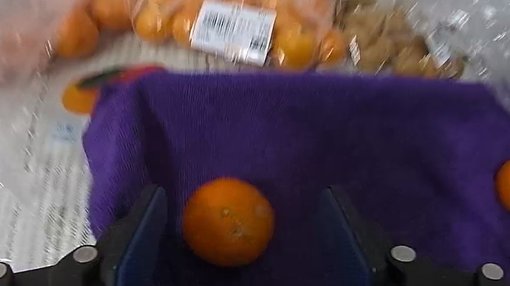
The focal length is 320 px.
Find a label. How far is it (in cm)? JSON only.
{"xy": [235, 29], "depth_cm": 22.9}
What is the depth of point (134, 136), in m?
0.154
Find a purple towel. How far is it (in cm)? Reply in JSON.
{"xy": [302, 128], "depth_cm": 19.8}
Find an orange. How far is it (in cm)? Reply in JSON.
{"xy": [229, 220], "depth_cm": 13.3}
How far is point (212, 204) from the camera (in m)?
0.136
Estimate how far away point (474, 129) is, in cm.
21.1
